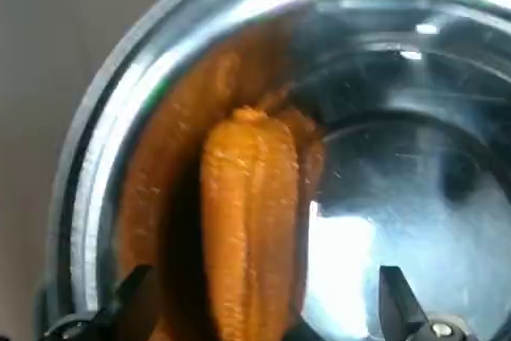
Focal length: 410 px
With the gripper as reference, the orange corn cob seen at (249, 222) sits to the left.
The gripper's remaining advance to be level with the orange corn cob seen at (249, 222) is 1.4 inches.
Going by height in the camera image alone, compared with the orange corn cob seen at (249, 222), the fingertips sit lower.
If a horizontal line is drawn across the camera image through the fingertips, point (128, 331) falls below it.
